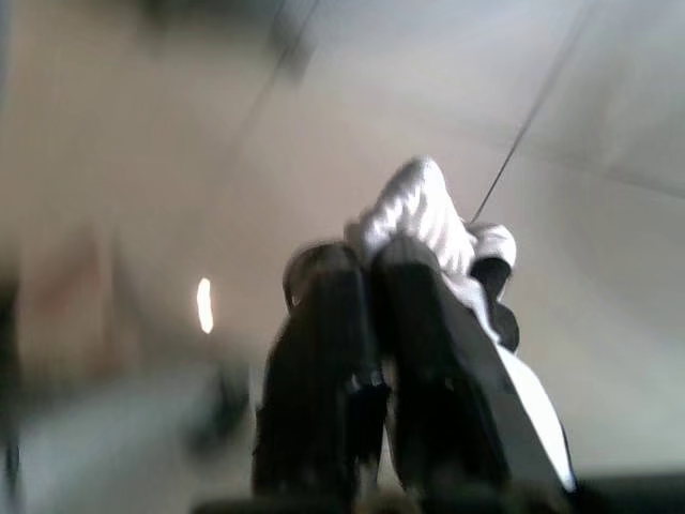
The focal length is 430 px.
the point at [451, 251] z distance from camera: 11.6 cm
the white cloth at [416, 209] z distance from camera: 10.0 cm
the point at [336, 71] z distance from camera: 86.6 cm
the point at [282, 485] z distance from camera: 6.9 cm
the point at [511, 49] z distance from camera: 73.9 cm
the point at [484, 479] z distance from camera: 6.7 cm
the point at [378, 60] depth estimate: 83.4 cm
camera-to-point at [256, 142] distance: 90.1 cm
